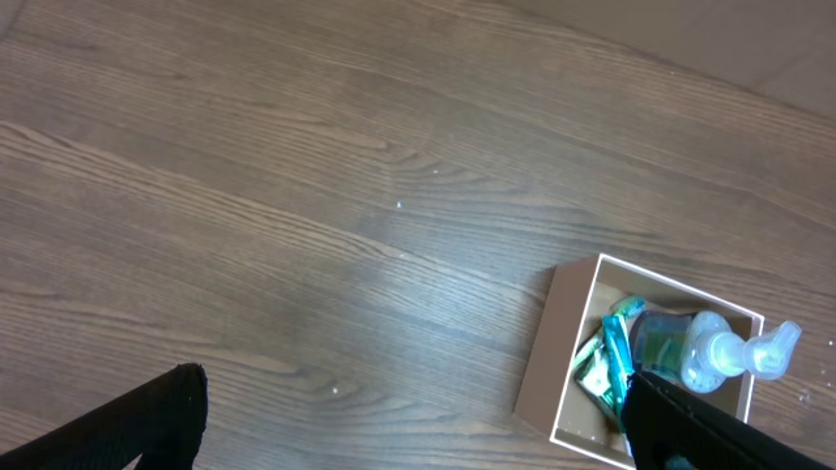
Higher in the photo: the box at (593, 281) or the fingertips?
the box at (593, 281)
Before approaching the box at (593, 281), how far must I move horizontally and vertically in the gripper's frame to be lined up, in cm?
right 17.1 centimeters, down 15.2 centimeters
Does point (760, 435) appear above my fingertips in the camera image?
no
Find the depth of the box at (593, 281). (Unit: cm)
41.8 centimeters
